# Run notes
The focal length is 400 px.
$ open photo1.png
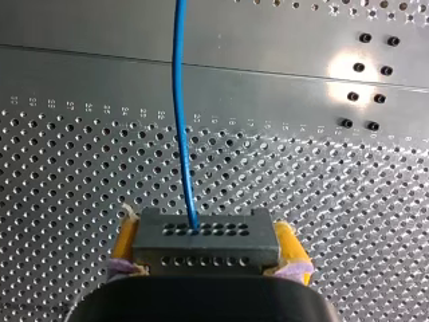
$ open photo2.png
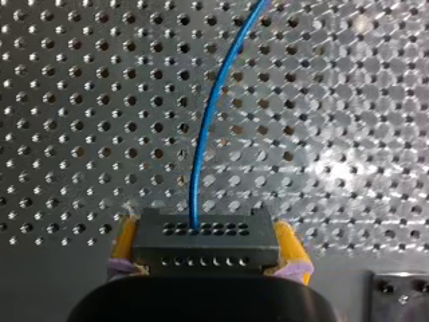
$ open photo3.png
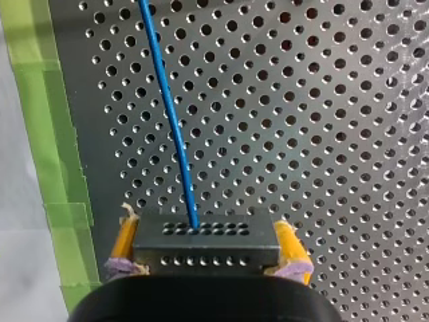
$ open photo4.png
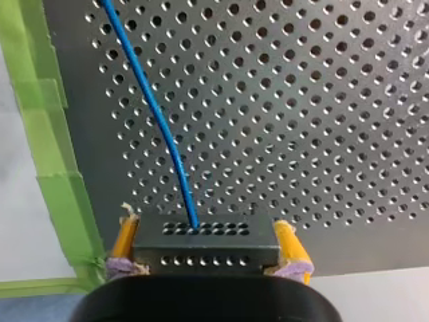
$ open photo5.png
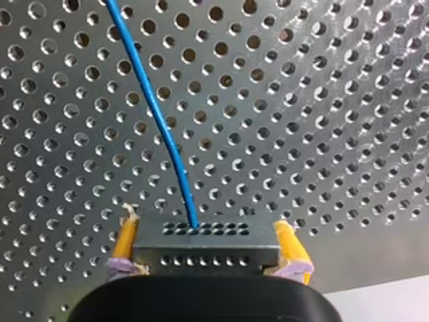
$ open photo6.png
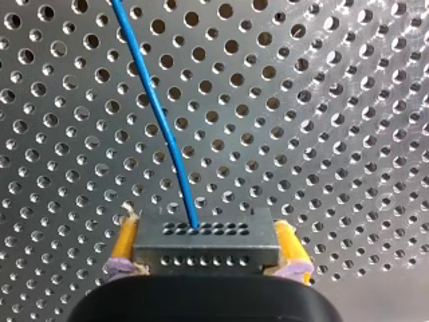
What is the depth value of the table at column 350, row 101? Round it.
~25 cm.

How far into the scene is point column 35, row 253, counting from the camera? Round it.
~27 cm.

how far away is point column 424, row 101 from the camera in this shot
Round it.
~26 cm.

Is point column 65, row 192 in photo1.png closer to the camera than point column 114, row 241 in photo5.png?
No.

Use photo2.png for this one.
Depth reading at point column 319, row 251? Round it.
~32 cm.

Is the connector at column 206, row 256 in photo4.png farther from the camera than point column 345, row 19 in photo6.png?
No.

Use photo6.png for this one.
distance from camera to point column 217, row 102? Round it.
~24 cm.

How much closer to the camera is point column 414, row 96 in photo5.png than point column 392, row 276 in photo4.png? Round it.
15 cm.

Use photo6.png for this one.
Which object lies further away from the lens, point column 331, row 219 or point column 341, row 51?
Point column 331, row 219.

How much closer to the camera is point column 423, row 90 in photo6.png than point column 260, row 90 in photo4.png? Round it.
8 cm.

